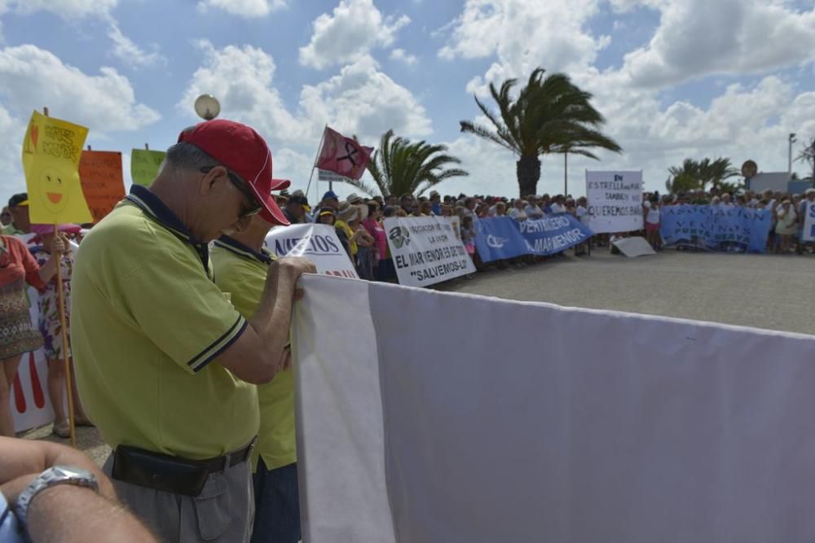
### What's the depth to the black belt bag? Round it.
It's 4 feet away.

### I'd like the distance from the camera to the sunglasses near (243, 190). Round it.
I'd say 5 feet.

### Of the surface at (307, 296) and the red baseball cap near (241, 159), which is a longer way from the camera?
My answer is the surface at (307, 296).

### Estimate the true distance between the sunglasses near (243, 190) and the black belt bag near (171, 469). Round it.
Around 2 feet.

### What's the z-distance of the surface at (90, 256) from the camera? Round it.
Around 4 feet.

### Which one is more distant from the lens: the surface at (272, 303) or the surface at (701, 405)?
the surface at (272, 303)

